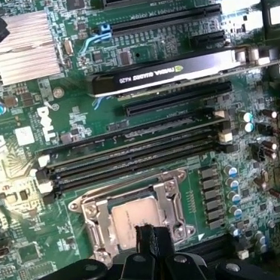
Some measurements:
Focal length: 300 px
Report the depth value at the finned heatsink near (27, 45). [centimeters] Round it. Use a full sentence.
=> The distance from the camera to the finned heatsink near (27, 45) is 20 cm.
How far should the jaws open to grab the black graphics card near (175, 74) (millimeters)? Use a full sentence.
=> For the black graphics card near (175, 74), the width is 14 mm.
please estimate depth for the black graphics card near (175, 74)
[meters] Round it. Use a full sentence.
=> Measured from the camera, the black graphics card near (175, 74) is 0.17 m away.
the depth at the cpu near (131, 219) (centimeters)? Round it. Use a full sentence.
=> The camera sees the cpu near (131, 219) at a depth of 25 cm.
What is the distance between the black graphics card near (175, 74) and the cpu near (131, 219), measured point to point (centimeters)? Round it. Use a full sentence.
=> As the crow flies, the black graphics card near (175, 74) to the cpu near (131, 219) is 14 cm.
